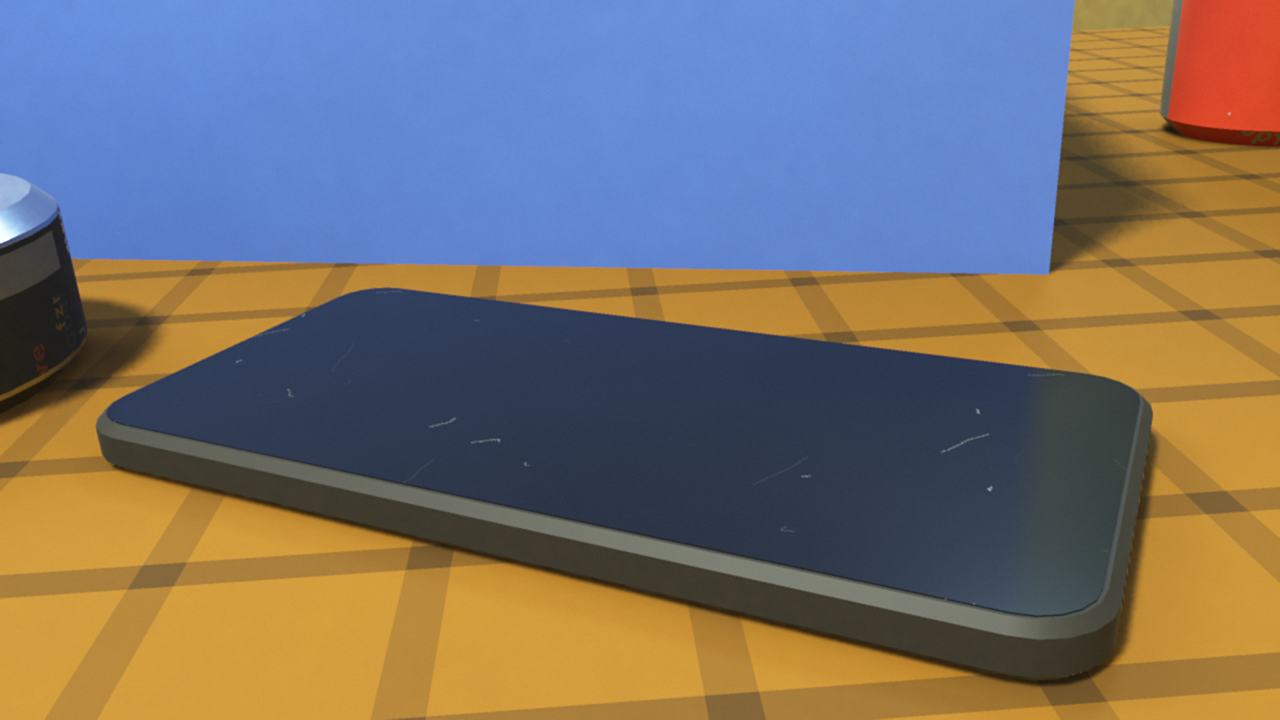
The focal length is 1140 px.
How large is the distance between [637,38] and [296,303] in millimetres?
98

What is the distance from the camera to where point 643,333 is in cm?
21.1

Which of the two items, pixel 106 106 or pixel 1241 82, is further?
pixel 1241 82

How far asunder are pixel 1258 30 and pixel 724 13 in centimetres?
20.7

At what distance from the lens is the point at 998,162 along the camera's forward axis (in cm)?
25.3

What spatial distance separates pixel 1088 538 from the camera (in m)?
0.138

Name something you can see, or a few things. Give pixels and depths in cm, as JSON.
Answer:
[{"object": "phone", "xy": [687, 465], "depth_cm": 16.1}]

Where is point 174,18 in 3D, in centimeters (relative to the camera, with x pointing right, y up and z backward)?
(-11.2, 8.3, -27.6)

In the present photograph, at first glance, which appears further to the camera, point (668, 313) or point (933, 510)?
point (668, 313)

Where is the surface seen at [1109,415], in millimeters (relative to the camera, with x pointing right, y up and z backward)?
(70, -8, -170)

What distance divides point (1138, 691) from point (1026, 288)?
140 millimetres

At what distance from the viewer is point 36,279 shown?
211 mm

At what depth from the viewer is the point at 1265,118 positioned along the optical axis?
36.6 cm

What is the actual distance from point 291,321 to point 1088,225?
200mm

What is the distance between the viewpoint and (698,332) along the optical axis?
21.0 cm

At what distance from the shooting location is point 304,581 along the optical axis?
0.499ft

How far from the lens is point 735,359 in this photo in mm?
197
